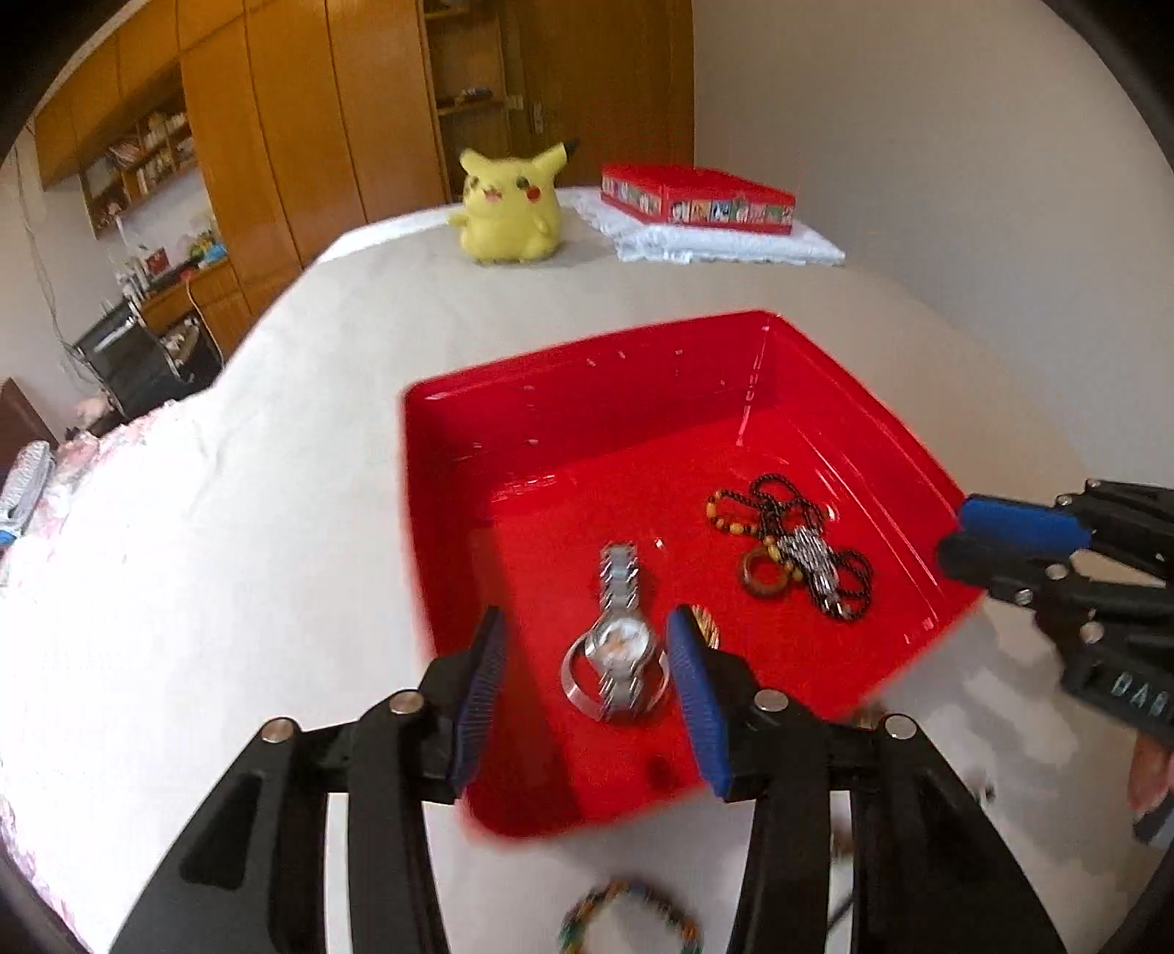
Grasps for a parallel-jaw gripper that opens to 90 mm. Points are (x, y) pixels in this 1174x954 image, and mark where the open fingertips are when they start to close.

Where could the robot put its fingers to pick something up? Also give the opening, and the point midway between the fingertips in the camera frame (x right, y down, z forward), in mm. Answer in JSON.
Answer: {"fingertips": [[580, 864], [581, 780]], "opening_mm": 32, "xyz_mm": [-2, 110, 125]}

